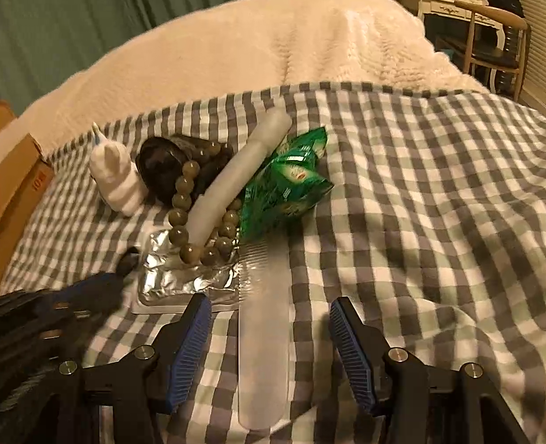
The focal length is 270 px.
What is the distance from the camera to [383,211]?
0.14 metres

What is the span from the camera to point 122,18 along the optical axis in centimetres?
135.8

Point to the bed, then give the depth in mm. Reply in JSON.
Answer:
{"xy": [448, 221], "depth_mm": 140}

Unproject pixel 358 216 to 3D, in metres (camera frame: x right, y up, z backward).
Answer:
(0.047, 0.003, -0.143)

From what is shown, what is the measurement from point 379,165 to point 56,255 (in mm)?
286

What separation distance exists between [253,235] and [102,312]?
4.36 inches

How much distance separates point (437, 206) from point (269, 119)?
0.438 feet

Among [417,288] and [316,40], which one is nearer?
[417,288]

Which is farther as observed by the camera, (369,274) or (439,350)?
(369,274)

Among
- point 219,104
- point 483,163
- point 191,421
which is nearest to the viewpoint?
point 191,421

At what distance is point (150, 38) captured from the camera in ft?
1.20

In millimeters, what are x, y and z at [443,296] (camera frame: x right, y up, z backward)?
(84, -36, -112)

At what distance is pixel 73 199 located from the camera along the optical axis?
9.33 inches

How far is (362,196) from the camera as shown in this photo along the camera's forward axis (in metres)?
0.15

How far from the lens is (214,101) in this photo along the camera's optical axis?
251 mm

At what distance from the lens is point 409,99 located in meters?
0.20

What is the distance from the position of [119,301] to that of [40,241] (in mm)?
161

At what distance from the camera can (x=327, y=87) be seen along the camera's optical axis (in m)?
0.21

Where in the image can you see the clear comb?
[263, 357]
